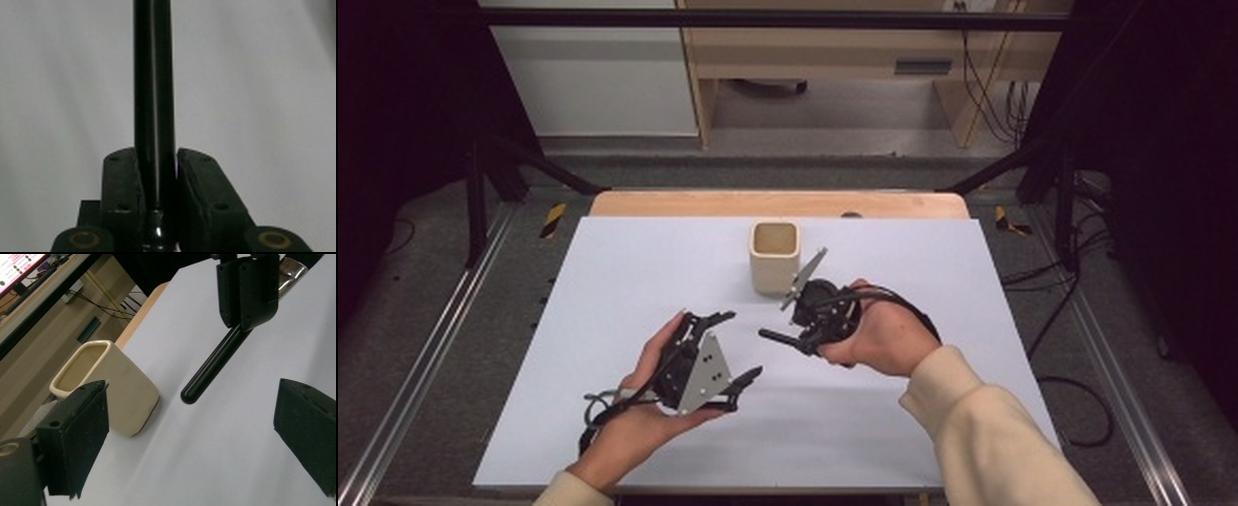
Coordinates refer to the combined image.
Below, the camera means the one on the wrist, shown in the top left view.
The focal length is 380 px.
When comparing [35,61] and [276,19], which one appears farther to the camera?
[276,19]

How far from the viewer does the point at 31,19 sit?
0.219 m

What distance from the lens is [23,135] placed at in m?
0.206

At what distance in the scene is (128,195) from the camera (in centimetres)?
7.5

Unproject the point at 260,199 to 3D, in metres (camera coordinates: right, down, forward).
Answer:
(0.052, 0.042, 0.219)

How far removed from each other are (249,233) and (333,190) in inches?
6.87

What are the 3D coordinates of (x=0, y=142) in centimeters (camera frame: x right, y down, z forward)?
(-9.5, 0.9, 20.3)

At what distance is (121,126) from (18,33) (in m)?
0.082

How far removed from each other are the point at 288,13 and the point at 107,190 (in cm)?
20.2

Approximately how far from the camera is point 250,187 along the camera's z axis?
21.9cm

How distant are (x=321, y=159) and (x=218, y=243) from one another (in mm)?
175

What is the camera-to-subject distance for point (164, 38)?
0.309ft

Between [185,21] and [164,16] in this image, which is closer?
[164,16]

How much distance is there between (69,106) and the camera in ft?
0.698

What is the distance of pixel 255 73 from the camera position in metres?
0.232

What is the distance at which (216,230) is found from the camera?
7.1 centimetres

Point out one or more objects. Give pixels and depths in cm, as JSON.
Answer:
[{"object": "black-handled utensil", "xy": [152, 80], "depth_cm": 9.0}]

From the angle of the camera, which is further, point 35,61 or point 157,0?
point 35,61
